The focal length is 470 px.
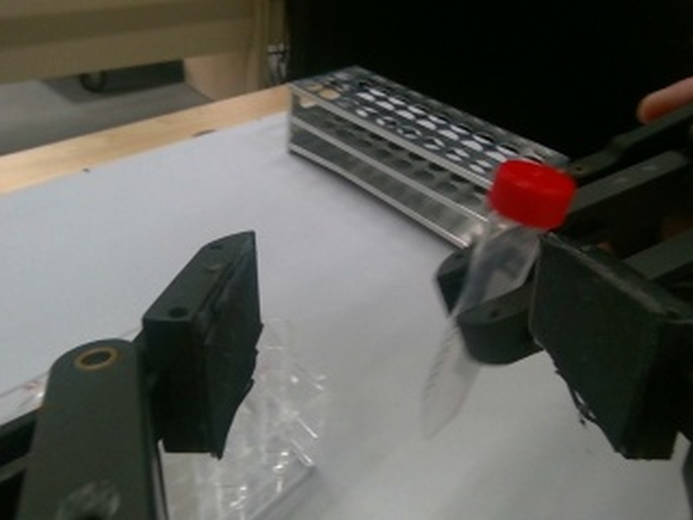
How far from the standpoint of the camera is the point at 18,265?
12.75 inches

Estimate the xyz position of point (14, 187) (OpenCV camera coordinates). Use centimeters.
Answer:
(-29.9, -6.5, 42.2)

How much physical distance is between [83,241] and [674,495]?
41.2 centimetres

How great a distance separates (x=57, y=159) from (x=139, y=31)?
4.197 ft

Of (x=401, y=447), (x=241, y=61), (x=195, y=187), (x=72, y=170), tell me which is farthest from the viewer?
(x=241, y=61)

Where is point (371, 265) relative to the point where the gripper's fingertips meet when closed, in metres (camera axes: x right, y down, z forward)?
(0.009, 0.002, 0.260)

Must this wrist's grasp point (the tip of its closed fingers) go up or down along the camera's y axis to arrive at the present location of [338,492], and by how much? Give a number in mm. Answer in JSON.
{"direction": "down", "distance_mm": 114}

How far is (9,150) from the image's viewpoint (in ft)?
5.40

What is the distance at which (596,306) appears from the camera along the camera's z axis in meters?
0.08

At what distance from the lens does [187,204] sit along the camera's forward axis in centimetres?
40.1

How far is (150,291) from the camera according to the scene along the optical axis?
1.054ft

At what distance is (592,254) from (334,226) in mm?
325

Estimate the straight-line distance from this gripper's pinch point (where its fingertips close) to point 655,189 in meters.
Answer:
0.11

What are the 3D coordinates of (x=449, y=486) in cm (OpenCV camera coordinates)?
(5.4, 11.8, 24.3)

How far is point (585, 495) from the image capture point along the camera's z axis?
0.812 ft

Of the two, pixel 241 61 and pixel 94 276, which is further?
pixel 241 61

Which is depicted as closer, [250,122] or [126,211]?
[126,211]

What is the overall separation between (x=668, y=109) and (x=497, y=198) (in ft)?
0.41

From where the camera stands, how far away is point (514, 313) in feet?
0.44

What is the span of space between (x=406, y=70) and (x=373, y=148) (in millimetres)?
903

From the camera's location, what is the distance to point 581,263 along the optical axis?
0.278ft

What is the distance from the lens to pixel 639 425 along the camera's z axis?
71 mm

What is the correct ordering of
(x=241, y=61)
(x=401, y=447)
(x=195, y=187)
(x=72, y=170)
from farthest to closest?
1. (x=241, y=61)
2. (x=72, y=170)
3. (x=195, y=187)
4. (x=401, y=447)

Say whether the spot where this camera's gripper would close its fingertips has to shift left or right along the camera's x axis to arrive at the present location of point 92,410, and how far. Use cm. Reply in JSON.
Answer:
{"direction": "left", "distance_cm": 4.3}

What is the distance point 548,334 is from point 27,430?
0.11 metres

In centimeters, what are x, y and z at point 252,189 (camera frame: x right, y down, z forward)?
(-8.6, -6.5, 43.2)
